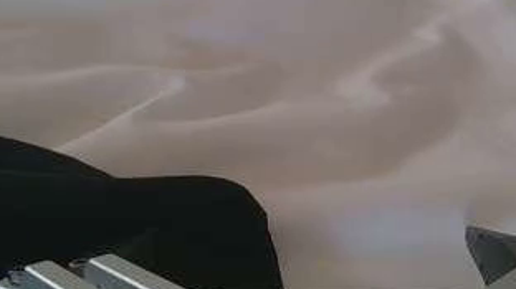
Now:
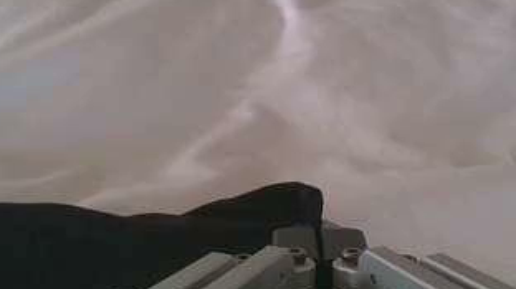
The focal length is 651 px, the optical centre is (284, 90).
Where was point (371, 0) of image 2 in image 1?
out of view
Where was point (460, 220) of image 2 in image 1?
out of view
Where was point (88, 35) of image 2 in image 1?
out of view
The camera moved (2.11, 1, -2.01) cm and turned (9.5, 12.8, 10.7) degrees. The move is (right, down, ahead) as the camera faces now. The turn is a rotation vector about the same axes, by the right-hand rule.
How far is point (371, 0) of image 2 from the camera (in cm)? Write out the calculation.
Match in image 1: out of view, so can't triangulate
Depth by eye ≈ 54.1 cm
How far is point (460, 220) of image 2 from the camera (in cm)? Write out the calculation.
Match in image 1: out of view, so can't triangulate
Depth by eye ≈ 26.7 cm
